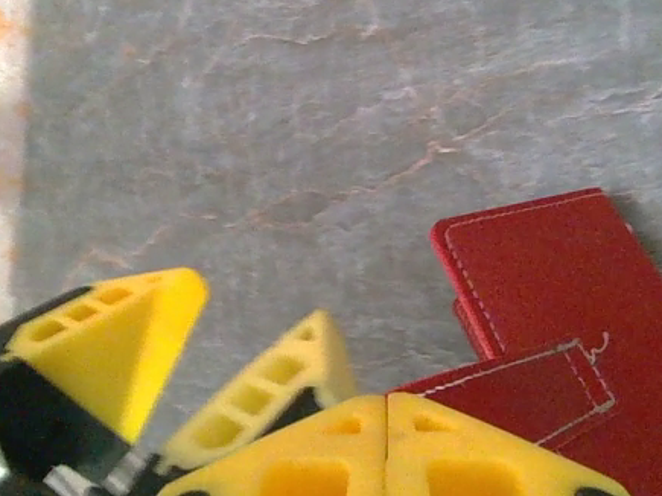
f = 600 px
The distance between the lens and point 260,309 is 34 centimeters.
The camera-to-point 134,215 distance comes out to 43 centimeters.
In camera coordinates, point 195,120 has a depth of 37 centimeters.
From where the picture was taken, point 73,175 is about 49 centimeters away.
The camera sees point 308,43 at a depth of 30 centimeters.
